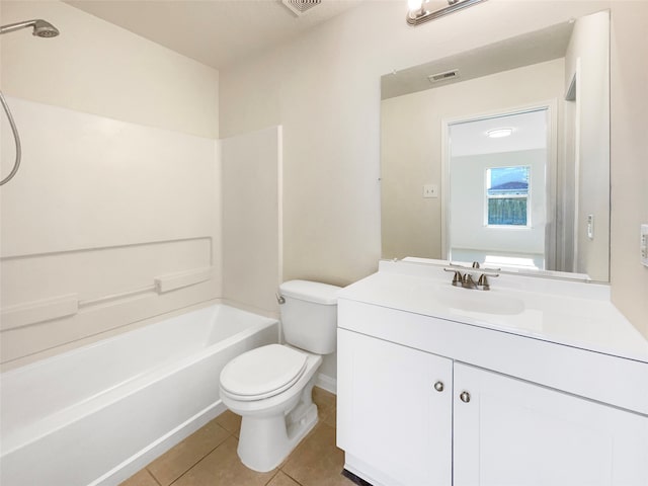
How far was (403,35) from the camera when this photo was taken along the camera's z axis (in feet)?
4.98

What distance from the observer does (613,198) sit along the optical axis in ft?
3.43

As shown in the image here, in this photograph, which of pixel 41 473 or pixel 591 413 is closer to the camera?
pixel 591 413

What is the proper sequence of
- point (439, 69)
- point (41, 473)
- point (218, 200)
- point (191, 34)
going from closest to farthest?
point (41, 473) → point (439, 69) → point (191, 34) → point (218, 200)

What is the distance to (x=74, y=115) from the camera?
1.64 m

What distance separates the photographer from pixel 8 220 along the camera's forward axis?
1.45 metres

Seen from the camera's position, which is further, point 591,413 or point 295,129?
point 295,129

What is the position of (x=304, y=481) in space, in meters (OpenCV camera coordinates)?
(-0.09, 1.07, 1.28)

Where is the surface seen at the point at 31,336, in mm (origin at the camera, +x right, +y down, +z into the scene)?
(-1589, 509, 1546)

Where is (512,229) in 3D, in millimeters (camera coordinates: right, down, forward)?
(888, -64, 1337)

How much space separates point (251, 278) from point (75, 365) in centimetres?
115

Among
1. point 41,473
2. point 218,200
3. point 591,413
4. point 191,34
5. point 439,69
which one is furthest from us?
point 218,200

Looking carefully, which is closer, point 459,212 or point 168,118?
point 459,212

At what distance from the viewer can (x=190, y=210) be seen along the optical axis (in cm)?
227

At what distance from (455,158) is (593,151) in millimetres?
520

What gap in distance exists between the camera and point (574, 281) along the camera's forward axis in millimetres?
1162

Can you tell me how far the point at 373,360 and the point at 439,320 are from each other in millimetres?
326

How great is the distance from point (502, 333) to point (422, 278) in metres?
0.63

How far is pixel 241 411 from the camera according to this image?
126 cm

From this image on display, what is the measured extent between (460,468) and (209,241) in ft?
7.24

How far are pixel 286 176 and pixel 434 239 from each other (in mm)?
1113

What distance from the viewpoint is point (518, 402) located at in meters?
0.85

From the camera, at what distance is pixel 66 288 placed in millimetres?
1664
